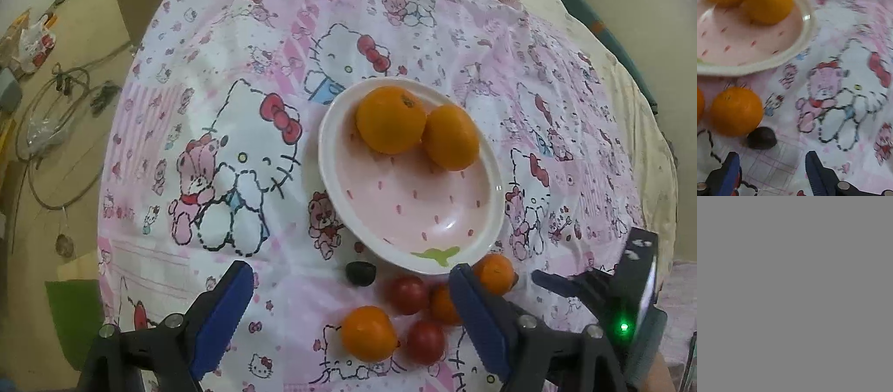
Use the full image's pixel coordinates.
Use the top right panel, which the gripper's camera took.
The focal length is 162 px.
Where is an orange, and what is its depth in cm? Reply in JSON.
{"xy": [736, 112], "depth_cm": 12.0}
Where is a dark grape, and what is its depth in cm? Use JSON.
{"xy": [760, 137], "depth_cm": 13.0}
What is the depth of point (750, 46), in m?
0.170
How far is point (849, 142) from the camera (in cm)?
14.7
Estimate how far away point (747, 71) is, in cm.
13.2
